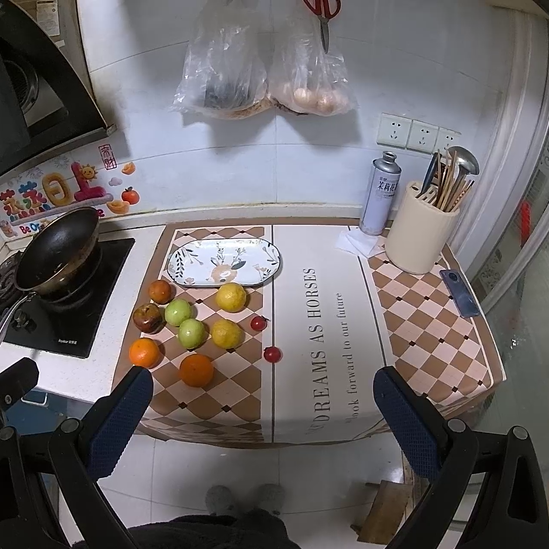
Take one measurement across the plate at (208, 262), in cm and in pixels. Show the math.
True size ≈ 28.0 cm
Edge pixels: (167, 263), (279, 261)
Size in pixels = √((279 − 167)² + (263 − 261)²) = 112 px
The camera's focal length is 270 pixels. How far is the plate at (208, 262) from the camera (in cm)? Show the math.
Distance from the camera = focal length × true size / size in pixels = 270 × 28.0 / 112 = 67.5 cm
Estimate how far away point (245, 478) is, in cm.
96.1
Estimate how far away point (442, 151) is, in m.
0.546
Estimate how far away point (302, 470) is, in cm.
97.3
